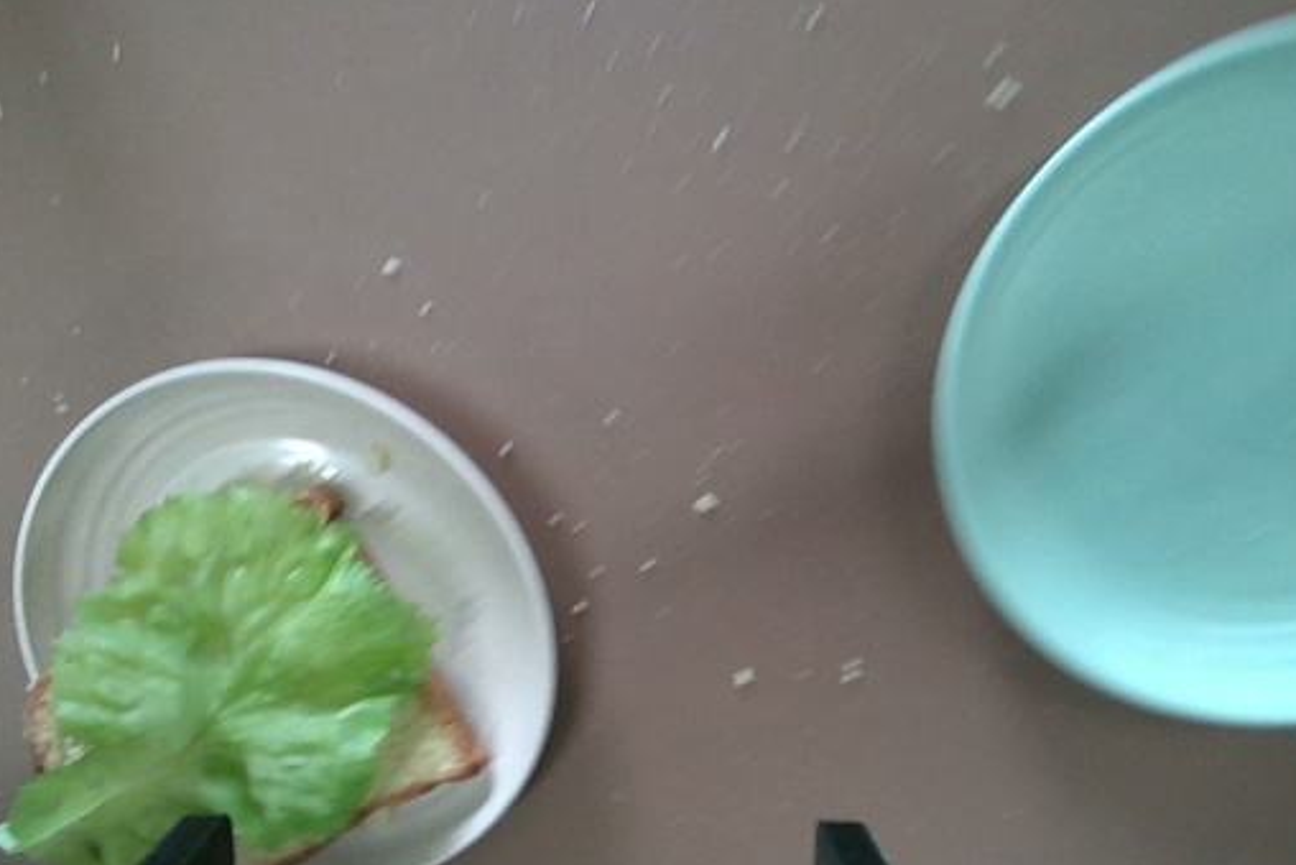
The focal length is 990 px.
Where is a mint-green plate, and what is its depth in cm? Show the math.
Pixel: (1174, 376)
Edges: (1172, 65), (1172, 713)
Apparent size = 713 - 65 = 648 px
Actual size: about 18.6 cm
Distance = focal length * actual size / apparent size = 990 * 18.6 / 648 = 28.4 cm
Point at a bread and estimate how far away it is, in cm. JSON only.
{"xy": [432, 748], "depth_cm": 34.6}
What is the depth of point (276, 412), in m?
0.33
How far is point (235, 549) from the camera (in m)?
0.32
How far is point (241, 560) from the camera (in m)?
0.32
